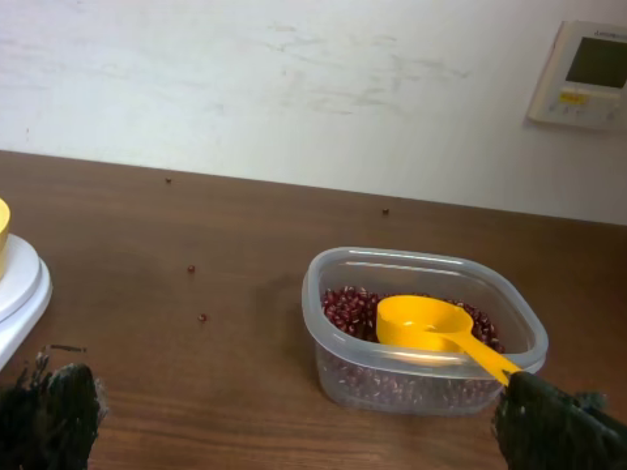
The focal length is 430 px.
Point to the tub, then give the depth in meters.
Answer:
(412,389), 0.272 meters

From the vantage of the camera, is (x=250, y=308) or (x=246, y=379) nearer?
(x=246, y=379)

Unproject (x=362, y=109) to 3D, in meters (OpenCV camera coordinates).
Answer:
(0.066, -0.170, 0.575)

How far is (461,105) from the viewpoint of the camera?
1.892ft

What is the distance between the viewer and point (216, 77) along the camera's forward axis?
1.795ft

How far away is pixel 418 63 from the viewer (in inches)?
21.56

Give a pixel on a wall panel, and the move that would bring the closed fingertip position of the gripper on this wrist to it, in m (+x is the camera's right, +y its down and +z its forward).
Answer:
(605, 72), offset (0.384, -0.247, 0.463)

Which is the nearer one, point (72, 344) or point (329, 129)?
point (72, 344)

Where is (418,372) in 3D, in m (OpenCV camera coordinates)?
(0.061, 0.080, 0.248)

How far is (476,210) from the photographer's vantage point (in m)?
0.64

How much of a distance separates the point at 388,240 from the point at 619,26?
1.296 ft

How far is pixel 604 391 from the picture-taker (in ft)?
1.15

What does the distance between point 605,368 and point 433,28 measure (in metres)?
0.42

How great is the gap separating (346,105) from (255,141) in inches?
5.31

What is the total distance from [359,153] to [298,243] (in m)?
0.19

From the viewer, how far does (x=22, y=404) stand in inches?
2.80

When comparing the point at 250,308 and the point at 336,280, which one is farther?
the point at 250,308

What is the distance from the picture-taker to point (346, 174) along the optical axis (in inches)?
24.44

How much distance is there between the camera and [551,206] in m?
0.66
